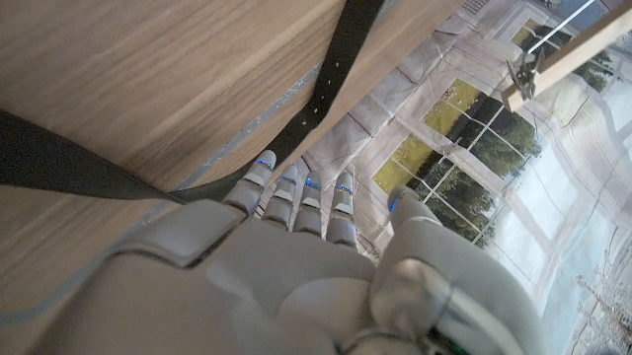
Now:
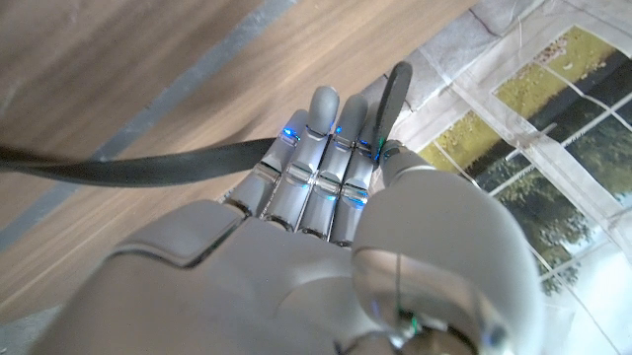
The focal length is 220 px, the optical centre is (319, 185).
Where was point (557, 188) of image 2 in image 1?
[471, 177]
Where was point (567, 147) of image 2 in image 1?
[470, 150]
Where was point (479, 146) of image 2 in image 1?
[421, 157]
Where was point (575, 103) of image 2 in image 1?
[468, 123]
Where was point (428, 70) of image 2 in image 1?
[377, 108]
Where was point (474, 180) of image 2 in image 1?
[423, 180]
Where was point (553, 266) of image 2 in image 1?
[481, 229]
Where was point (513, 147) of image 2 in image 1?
[441, 155]
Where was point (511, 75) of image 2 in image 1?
[430, 109]
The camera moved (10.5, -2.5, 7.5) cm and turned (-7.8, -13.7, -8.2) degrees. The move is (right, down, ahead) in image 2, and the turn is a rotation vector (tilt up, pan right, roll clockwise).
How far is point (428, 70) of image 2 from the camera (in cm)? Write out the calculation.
Same point in image 1: (377, 108)
Lens distortion: small, but non-square pixels can throw off triangulation
Depth ≈ 41.6 cm
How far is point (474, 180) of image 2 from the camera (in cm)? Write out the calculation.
Same point in image 1: (423, 180)
Lens distortion: small
Without the rotation = (423, 180) rotated by (7.8, 13.7, 8.2) degrees = (500, 168)
Parallax in x = 500 - 474 = 26 px
Pixels from centre = 500 - 319 = 181 px
Depth = (focal length × move right - pixels from centre × move ahead) / parallax = (220 × 10.5 - 181 × 7.5) / 26 = (2310 - 1357.5) / 26 = 952.5 / 26 = 36.6 cm
